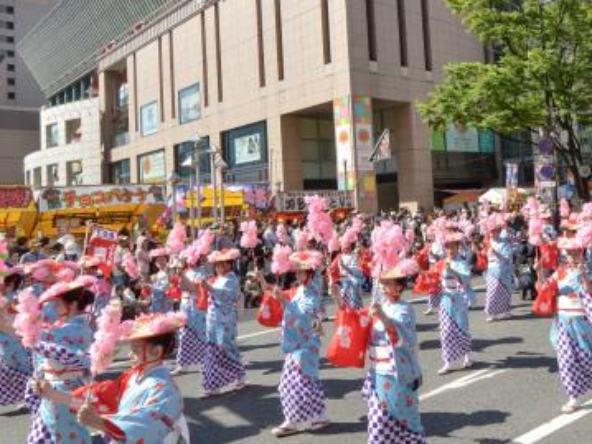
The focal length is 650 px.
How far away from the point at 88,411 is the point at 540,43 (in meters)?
20.1

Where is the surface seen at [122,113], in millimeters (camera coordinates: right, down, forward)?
(-17168, -11343, 69565)

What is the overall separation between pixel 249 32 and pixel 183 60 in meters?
9.99

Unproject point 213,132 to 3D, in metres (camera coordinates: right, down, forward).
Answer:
(-5.74, -6.59, 48.54)

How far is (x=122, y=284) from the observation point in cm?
1479

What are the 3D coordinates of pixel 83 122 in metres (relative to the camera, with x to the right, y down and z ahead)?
(-22.00, -10.81, 73.27)

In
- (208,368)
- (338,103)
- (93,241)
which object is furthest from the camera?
(338,103)

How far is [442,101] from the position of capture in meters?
22.0

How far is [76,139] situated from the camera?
7689 cm

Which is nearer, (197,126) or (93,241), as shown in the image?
(93,241)

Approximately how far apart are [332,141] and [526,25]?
25340mm

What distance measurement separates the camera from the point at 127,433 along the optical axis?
4.06 meters

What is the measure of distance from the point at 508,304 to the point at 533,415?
6.16 meters

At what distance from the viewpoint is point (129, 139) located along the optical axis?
207 feet

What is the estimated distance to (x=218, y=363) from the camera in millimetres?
8965

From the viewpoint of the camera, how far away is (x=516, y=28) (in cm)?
1988

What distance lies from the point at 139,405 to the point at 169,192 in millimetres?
22723

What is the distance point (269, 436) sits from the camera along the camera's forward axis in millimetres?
7084

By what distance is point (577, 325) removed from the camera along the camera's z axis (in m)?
6.88

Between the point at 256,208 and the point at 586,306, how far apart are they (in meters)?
22.6

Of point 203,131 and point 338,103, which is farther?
point 203,131

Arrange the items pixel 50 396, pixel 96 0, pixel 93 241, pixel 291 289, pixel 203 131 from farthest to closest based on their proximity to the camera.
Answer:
pixel 96 0
pixel 203 131
pixel 93 241
pixel 291 289
pixel 50 396

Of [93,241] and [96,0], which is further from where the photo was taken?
[96,0]
